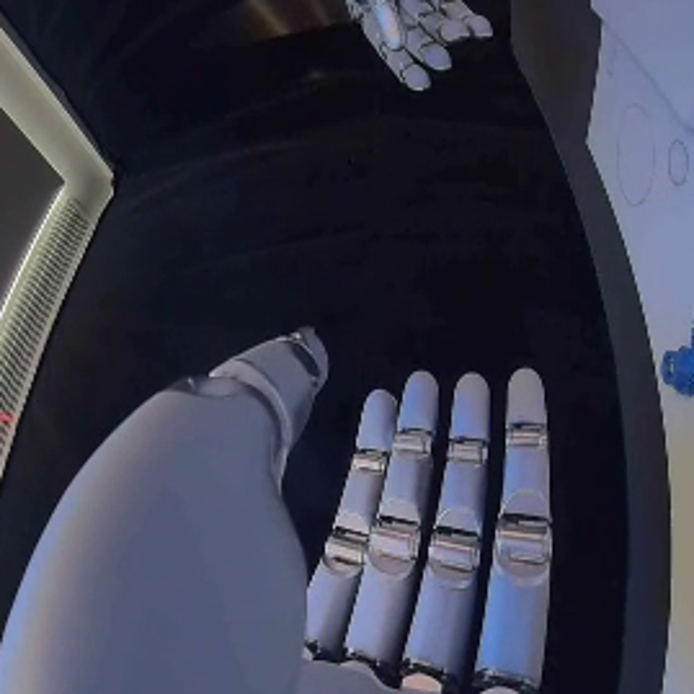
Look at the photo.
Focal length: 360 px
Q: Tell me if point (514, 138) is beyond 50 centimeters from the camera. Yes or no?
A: Yes
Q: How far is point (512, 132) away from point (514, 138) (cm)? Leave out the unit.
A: 2.1
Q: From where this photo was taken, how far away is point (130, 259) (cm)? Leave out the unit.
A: 113.7
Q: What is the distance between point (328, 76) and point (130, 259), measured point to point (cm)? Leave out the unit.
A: 89.4
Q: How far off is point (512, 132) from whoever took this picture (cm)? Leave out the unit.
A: 96.7
